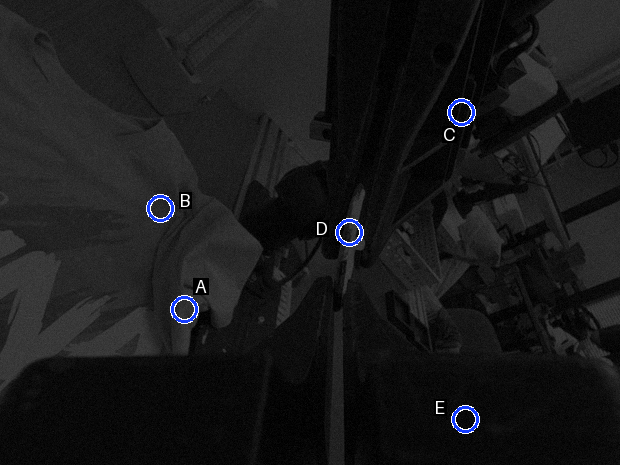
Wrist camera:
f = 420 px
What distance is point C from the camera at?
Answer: 7.1 inches
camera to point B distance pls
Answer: 19.3 inches
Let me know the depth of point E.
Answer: 1.2 inches
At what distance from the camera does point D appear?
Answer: 5.2 inches
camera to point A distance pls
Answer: 15.7 inches
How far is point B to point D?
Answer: 15.9 inches
